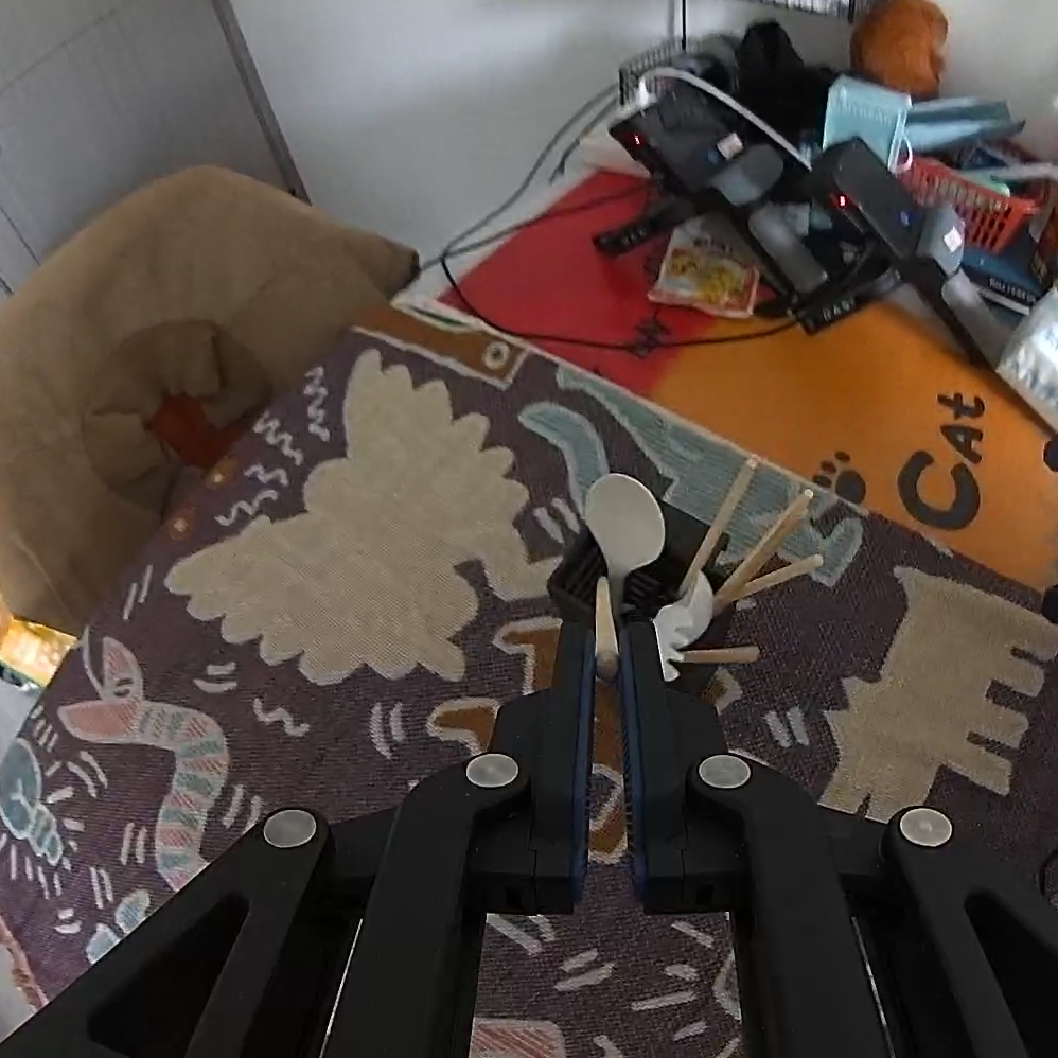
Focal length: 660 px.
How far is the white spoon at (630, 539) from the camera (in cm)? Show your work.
True size ~ 2.8 cm
Endpoints: (600, 550), (664, 528)
Size in pixels = sqrt((664 - 600)**2 + (550 - 528)**2) = 68 px
Depth = focal length * true size / size in pixels = 660 * 2.8 / 68 = 27.2 cm
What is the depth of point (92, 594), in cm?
51.1
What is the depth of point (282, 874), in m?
0.051
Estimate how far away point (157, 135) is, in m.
1.140
